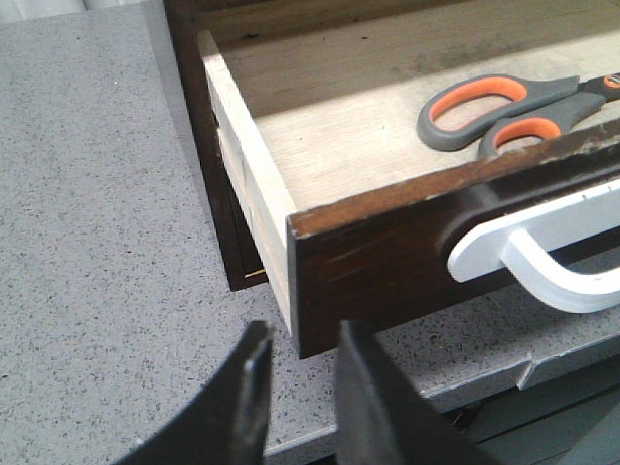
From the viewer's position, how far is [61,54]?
1.903 feet

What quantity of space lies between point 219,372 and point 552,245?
0.145m

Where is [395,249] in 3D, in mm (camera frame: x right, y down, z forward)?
(27, 5, 158)

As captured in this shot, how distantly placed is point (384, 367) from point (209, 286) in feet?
0.923

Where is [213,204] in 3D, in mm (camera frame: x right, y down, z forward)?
(-56, -16, 288)

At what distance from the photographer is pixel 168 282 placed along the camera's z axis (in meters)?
0.362

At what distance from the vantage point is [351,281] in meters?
0.163

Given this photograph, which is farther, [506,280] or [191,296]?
[191,296]

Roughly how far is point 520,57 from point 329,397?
247mm

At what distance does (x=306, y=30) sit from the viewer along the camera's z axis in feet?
1.107

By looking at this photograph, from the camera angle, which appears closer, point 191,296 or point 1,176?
point 191,296

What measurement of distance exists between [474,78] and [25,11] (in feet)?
2.000

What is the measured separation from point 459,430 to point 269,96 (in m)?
0.250

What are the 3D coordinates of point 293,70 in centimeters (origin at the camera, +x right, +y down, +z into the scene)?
(-1.0, -10.2, 30.9)

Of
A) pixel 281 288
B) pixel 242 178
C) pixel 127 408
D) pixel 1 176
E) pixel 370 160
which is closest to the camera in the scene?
pixel 281 288

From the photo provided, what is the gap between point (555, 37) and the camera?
335mm

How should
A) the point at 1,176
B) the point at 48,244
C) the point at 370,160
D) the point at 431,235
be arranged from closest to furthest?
the point at 431,235
the point at 370,160
the point at 48,244
the point at 1,176

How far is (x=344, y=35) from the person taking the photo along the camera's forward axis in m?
0.336

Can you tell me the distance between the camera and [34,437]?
292mm

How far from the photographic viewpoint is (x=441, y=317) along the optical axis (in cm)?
33.8

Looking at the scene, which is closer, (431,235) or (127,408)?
(431,235)

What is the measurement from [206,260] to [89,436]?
0.447 ft

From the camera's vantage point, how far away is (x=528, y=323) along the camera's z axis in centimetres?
33.3
